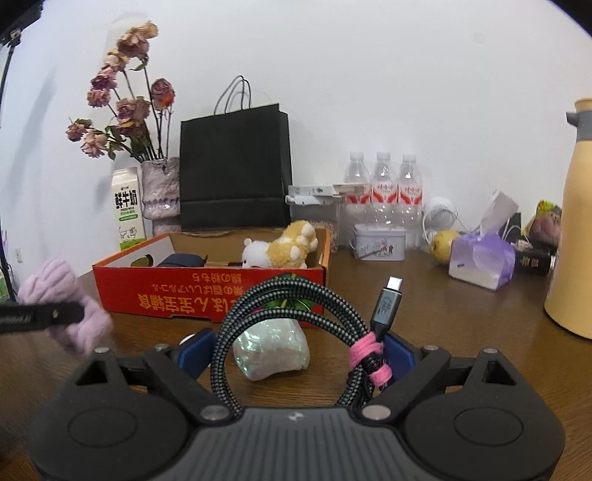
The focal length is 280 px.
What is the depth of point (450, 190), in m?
0.589
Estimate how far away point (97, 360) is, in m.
0.069
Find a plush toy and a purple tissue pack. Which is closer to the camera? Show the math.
Plush toy: at (288, 251), depth ≈ 41.4 cm
Purple tissue pack: at (484, 261), depth ≈ 37.4 cm
Compare the depths: 37.4 < 41.4
Answer: purple tissue pack
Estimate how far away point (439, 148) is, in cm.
56.3
